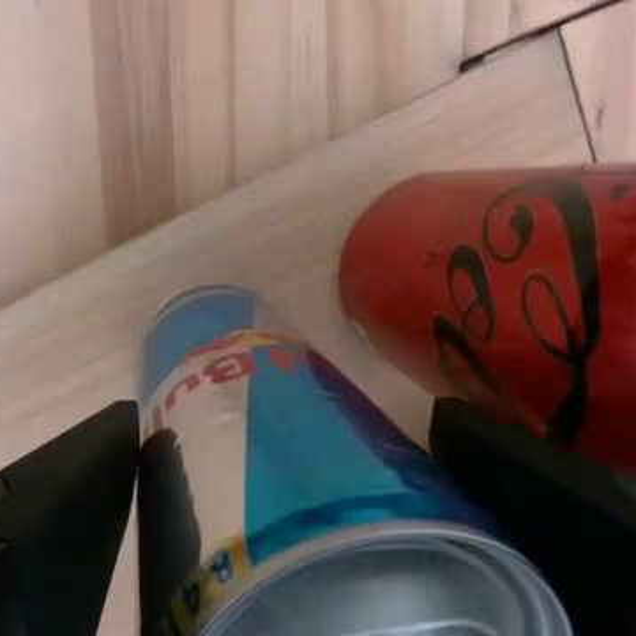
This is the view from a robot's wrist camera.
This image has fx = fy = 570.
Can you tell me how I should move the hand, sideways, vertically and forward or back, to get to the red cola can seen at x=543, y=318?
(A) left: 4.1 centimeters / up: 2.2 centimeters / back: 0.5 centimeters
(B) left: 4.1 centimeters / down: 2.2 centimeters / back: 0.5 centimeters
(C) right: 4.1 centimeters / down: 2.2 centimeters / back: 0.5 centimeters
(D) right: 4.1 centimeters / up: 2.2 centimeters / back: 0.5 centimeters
D

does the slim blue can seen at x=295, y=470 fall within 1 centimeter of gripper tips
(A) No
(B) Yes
A

